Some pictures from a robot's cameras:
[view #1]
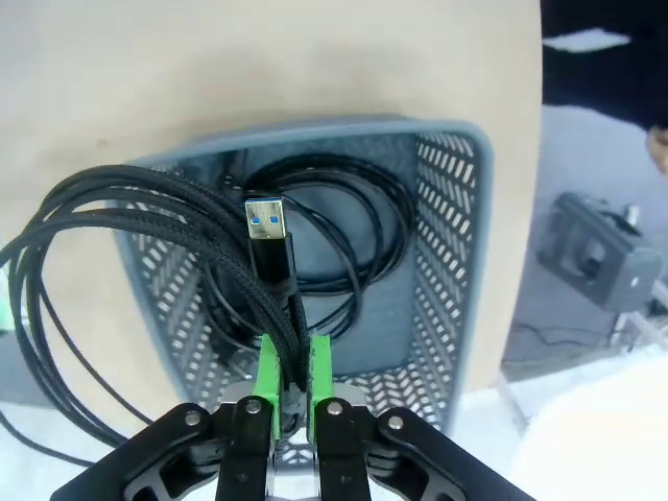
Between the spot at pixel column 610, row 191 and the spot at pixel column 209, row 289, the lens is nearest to the spot at pixel column 209, row 289.
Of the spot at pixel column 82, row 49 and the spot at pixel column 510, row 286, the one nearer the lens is the spot at pixel column 82, row 49.
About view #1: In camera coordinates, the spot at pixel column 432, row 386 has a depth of 349 mm.
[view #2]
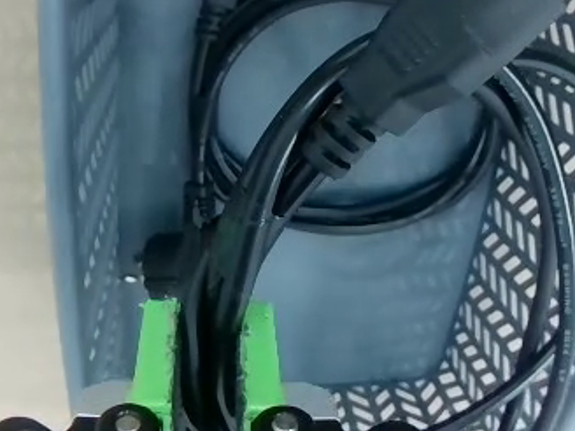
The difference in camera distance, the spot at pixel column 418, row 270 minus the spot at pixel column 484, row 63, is 262 mm.
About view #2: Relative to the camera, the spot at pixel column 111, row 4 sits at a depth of 245 mm.
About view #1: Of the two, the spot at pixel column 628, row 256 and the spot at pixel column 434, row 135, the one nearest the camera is the spot at pixel column 434, row 135.
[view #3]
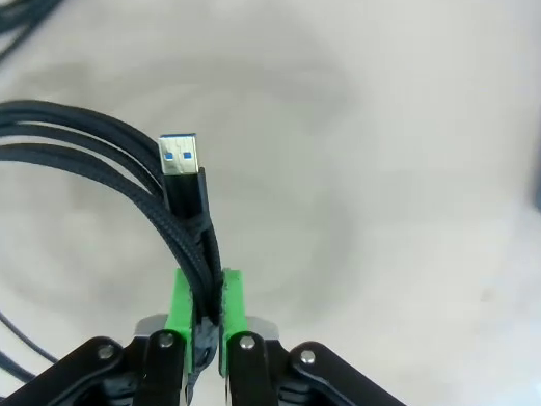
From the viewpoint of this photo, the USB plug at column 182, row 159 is 116 mm away.
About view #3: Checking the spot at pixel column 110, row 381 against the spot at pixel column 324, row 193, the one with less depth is the spot at pixel column 110, row 381.
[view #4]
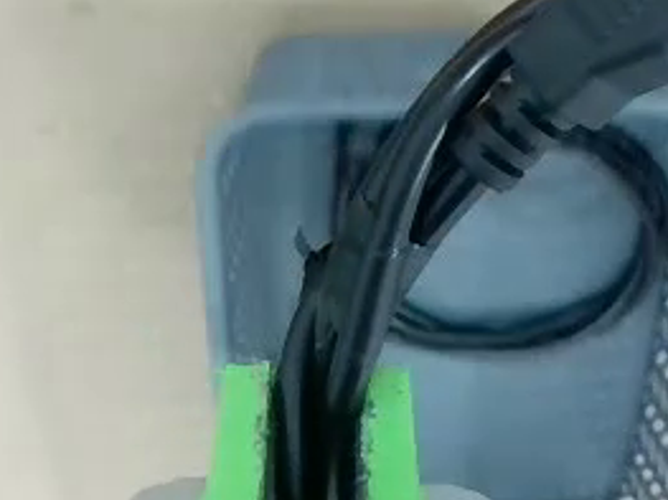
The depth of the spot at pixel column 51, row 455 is 497 mm.
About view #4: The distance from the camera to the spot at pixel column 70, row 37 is 390 mm.
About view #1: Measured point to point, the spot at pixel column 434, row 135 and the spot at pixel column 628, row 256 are 1147 mm apart.
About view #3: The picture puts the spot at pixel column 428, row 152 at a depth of 207 mm.
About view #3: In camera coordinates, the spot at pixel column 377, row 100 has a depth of 189 mm.
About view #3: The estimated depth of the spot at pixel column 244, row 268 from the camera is 230 mm.
